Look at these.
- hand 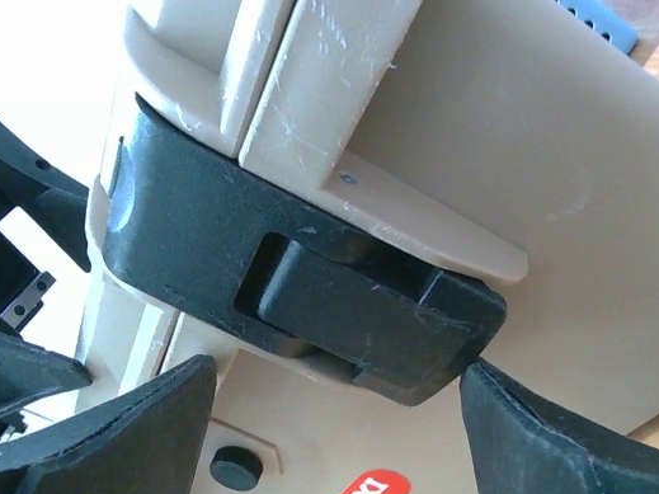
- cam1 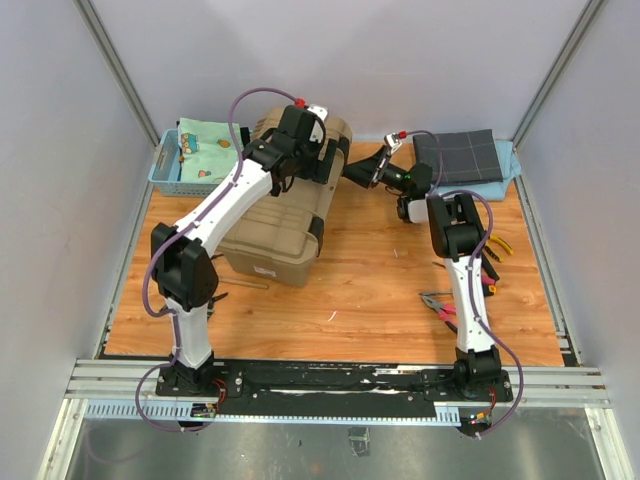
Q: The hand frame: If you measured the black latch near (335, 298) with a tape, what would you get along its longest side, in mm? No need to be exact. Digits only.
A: 100
